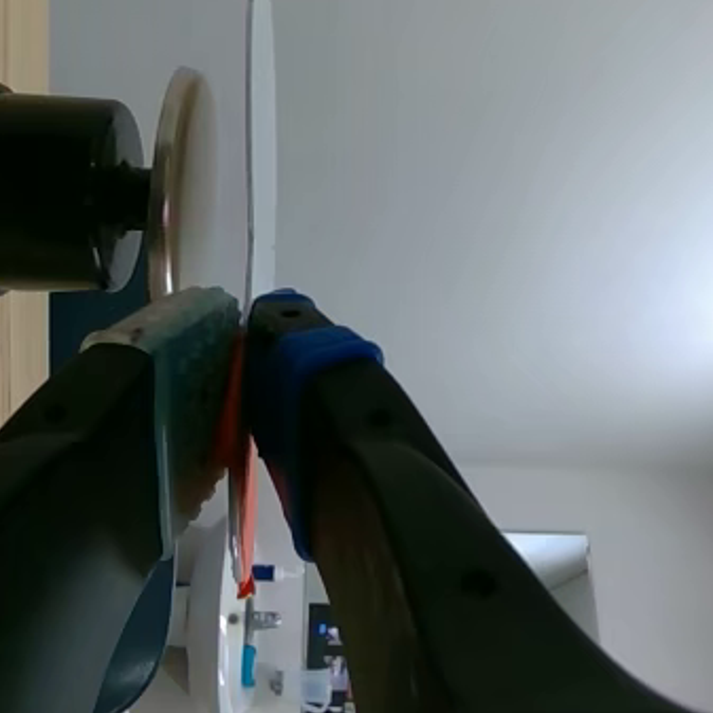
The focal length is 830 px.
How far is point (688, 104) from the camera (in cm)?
129.9
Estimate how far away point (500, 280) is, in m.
1.757
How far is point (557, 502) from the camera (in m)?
2.651
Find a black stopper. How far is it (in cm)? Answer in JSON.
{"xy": [47, 178], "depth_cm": 13.9}
